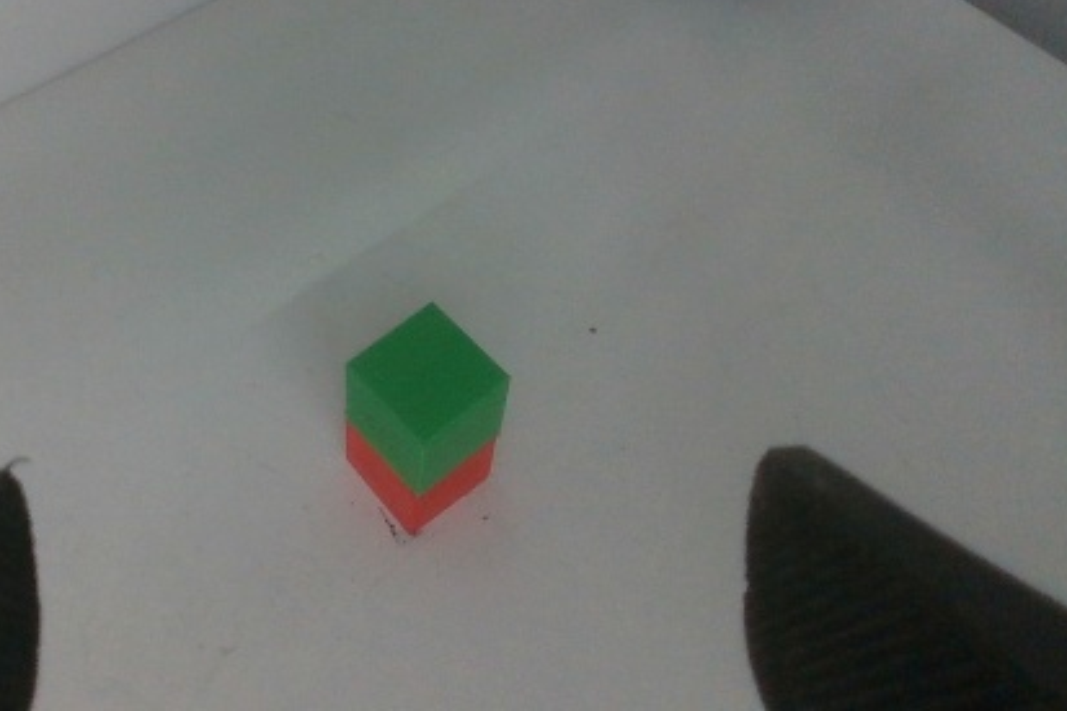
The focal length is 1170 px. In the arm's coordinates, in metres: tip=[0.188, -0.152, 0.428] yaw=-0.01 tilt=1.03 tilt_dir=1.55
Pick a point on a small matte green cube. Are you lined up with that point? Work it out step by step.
Small matte green cube: pixel (430, 386)
Going straight down, the gripper lands: below the picture
Error right in the picture ≈ 0.026 m
Error up in the picture ≈ 0.197 m
Picture right, in the arm's axes = (cos(yaw), sin(yaw)) = (cos(-0.01), sin(-0.01)) = (1.000, -0.010)
Picture up, in the arm's axes = (-sin(yaw), cos(yaw)) = (0.010, 1.000)
Move = error right × picture right + error up × picture up = 0.026 × (1.000, -0.010) + 0.197 × (0.010, 1.000) = (0.028, 0.197) m
Target = tip + move = (0.188, -0.152) + (0.028, 0.197) = (0.216, 0.045) m
Length of the move = √(0.028² + 0.197²) = 0.199 m
Lined up (within 0.02 m)? 0.199 ≥ 0.02, so no
